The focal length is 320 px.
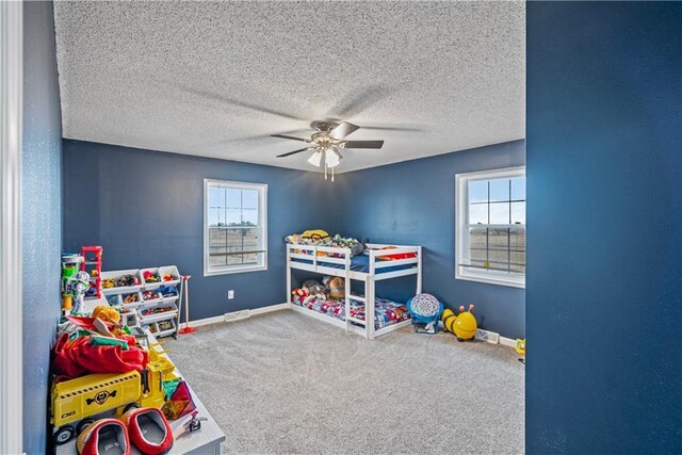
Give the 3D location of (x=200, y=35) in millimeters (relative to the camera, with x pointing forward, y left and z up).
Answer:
(1570, 685, 937)

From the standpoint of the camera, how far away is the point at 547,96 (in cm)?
103

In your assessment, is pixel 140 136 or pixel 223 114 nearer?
pixel 223 114

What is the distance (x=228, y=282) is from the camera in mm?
4570

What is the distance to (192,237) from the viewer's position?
4.29 meters

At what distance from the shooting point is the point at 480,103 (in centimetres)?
246

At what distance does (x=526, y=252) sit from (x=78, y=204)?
4.27 metres

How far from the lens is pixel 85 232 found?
356 centimetres

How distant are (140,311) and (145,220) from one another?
109cm

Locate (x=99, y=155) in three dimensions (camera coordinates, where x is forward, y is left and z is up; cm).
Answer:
(363, 273, 82)

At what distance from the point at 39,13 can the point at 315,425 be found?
2463mm

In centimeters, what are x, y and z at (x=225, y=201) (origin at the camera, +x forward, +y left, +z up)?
(461, 166, 37)

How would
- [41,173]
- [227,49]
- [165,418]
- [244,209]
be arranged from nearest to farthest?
[41,173] → [165,418] → [227,49] → [244,209]

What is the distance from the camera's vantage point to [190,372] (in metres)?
2.96

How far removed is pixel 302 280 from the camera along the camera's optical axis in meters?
5.32

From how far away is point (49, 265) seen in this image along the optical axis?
148cm

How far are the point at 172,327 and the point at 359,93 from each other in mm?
3452

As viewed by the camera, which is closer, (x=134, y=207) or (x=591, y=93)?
(x=591, y=93)

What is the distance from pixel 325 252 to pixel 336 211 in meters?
1.50

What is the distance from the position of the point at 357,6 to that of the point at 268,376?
283cm

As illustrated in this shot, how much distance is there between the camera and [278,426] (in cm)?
221

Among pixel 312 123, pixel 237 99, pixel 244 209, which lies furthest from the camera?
pixel 244 209

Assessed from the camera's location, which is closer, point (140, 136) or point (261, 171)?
point (140, 136)
